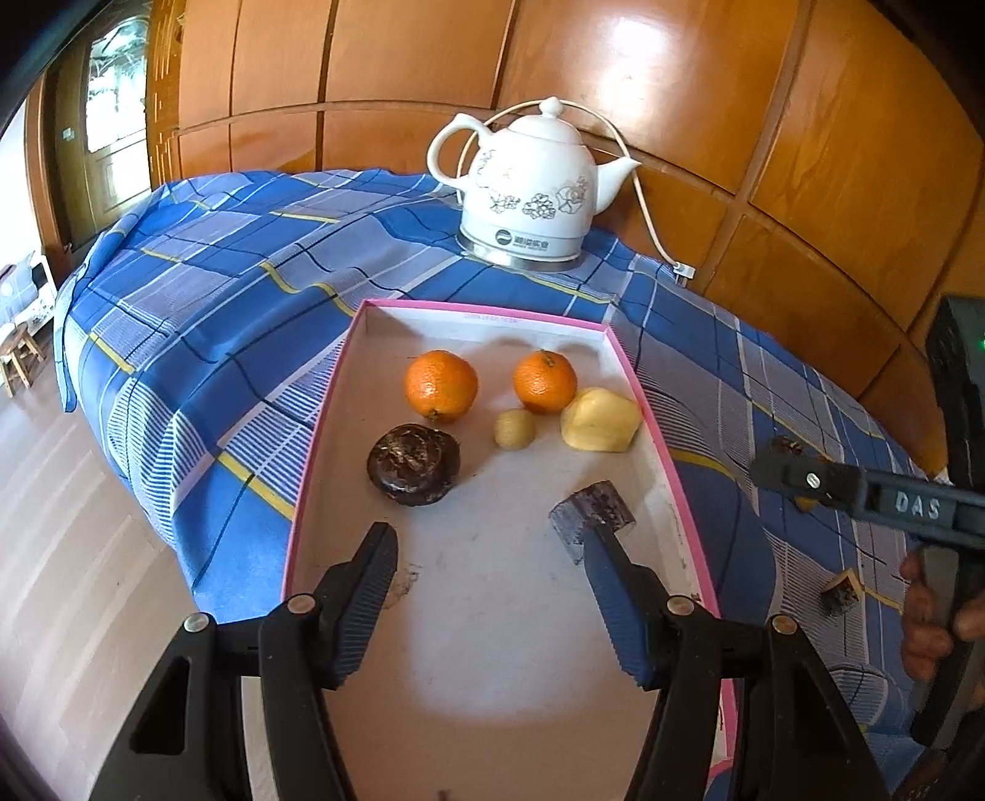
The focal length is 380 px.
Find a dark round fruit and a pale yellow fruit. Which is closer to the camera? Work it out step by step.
Dark round fruit: pixel (412, 466), depth ≈ 17.5 cm
Pale yellow fruit: pixel (600, 418), depth ≈ 21.7 cm
Compare the depths: 17.5 < 21.7
Closer to the camera: dark round fruit
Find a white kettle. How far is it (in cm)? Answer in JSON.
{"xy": [535, 187], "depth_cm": 32.0}
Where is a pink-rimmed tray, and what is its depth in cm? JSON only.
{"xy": [490, 685], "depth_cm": 13.6}
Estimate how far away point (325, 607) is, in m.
0.071
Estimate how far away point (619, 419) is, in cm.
21.9
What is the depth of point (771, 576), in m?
0.172
